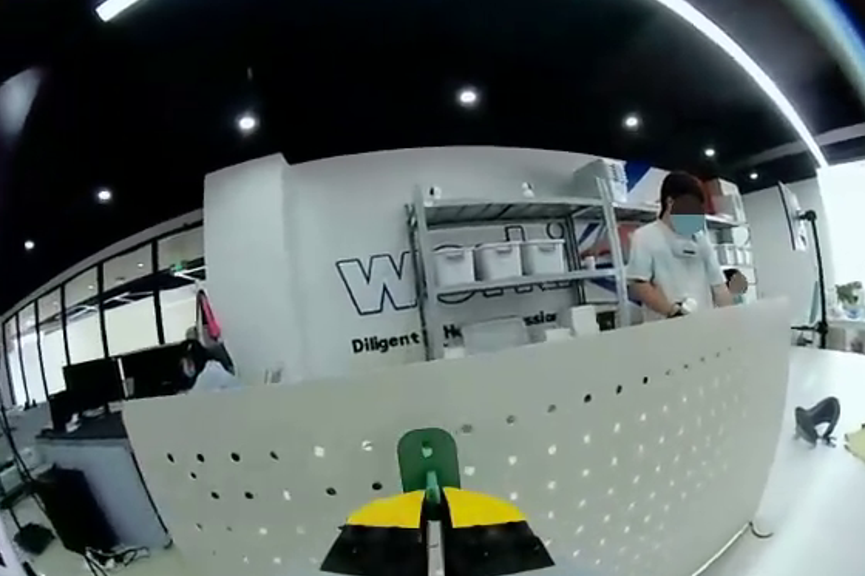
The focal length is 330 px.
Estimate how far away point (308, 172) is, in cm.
241.4
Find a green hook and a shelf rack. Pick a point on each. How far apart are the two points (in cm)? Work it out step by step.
Green hook: at (428, 460), depth ≈ 12.9 cm
Shelf rack: at (505, 277), depth ≈ 209.9 cm
Difference across the image ≈ 68.7 cm
Depth difference = 209.9 − 12.9 = 197.0 cm
Straight-line distance = √(difference across the image² + depth difference²) = √(68.7² + 197.0²) = 208.6 cm
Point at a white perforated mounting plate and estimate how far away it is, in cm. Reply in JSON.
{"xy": [607, 437], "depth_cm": 18.2}
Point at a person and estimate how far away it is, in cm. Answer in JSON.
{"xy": [671, 261], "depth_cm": 122.5}
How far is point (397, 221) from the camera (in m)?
2.550
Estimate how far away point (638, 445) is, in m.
0.188
